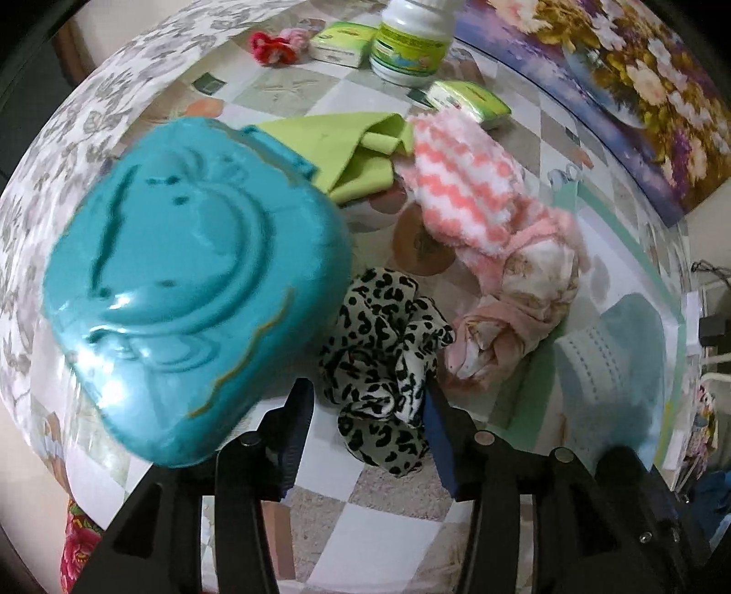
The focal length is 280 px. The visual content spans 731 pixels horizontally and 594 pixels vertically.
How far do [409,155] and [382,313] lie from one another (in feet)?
0.331

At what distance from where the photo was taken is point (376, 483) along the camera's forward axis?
0.130 m

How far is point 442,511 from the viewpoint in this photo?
0.131 metres

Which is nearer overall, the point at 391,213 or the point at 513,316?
the point at 513,316

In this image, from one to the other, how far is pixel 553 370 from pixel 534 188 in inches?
5.86

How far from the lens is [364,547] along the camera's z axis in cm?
11.9

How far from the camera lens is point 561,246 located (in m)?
0.102

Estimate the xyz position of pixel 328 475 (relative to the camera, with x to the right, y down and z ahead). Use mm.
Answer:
(-19, 83, 127)

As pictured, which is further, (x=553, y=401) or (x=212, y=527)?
(x=553, y=401)

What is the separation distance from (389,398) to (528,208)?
4.24 inches

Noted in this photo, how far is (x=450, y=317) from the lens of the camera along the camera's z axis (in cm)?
15.1

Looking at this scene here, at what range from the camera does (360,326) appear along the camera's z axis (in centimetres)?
11.6

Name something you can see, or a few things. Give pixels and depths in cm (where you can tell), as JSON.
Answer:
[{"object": "tabletop", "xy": [388, 507], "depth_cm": 12.8}, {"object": "teal box", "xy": [192, 288], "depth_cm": 4.7}, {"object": "green cloth", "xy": [347, 146], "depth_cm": 13.4}, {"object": "spotted hair tie", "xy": [384, 361]}, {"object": "pink wavy cloth", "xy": [461, 182], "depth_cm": 12.2}, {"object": "flowery cloth", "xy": [516, 310]}]

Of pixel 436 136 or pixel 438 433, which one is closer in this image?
pixel 438 433

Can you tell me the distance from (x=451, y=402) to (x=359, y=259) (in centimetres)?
9.3

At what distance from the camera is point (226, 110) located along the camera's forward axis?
14.6 cm

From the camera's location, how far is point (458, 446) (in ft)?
0.243

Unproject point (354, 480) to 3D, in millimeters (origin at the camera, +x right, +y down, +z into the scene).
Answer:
(-5, 87, 128)
